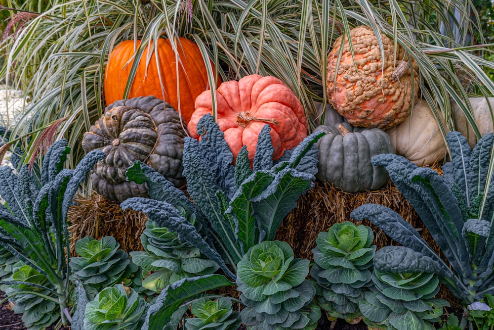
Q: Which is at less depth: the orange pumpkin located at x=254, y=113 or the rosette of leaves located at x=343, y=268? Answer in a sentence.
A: The rosette of leaves is closer to the camera.
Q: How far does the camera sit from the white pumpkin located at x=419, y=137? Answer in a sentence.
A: The depth is 1.50 m.
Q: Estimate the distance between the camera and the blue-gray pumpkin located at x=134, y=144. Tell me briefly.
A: About 1.44 m from the camera.
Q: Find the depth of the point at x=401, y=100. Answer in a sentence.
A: The depth is 1.45 m.
